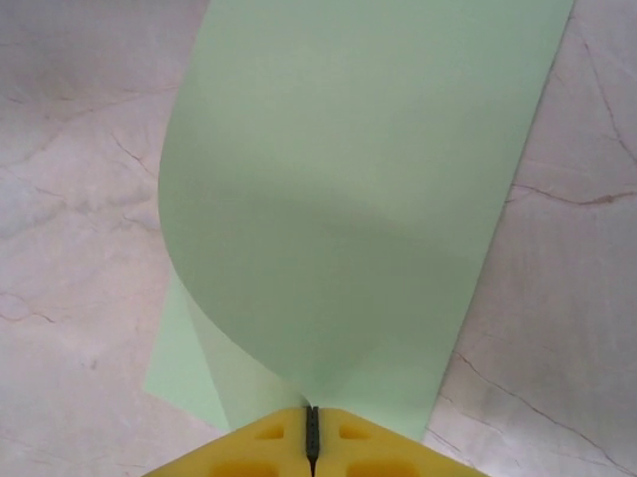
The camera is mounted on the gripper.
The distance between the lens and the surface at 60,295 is 7.2 inches.
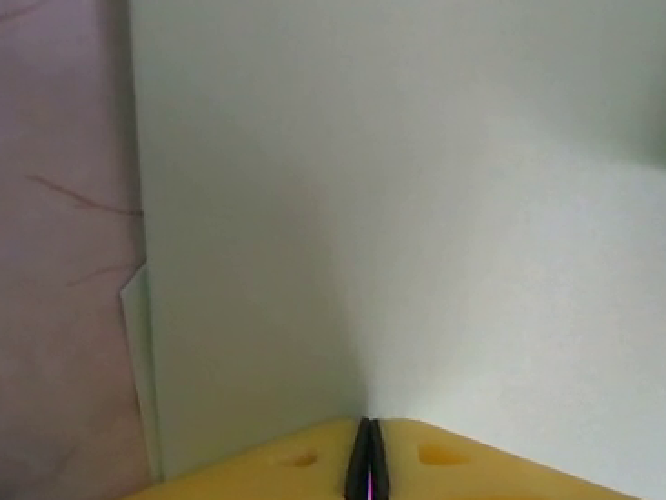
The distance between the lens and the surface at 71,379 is 2.5 inches.
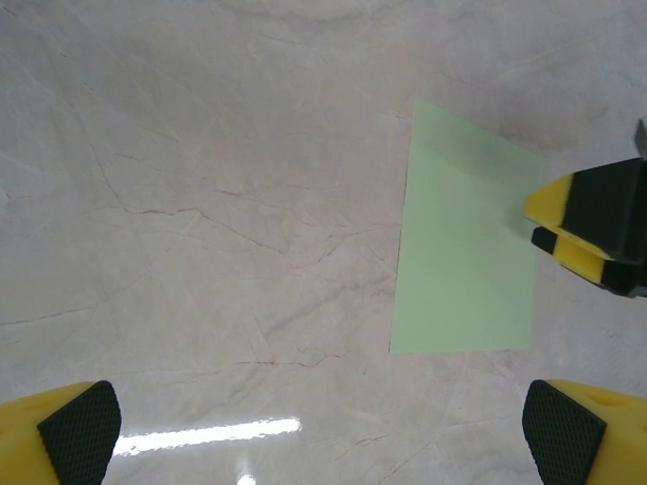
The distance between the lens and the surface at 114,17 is 7.9 inches.
